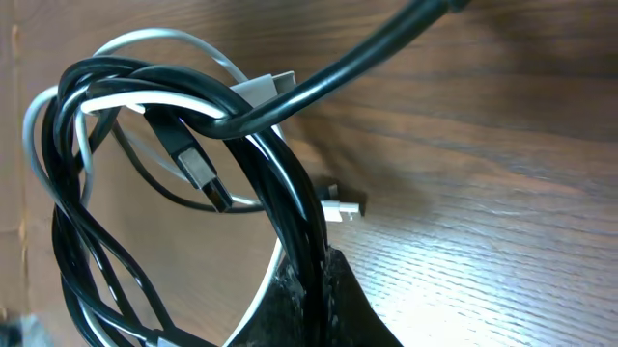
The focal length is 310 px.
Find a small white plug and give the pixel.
[343, 209]
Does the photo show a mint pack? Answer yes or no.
no
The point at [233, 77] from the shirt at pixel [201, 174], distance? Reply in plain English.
I can't find the shirt in this picture.
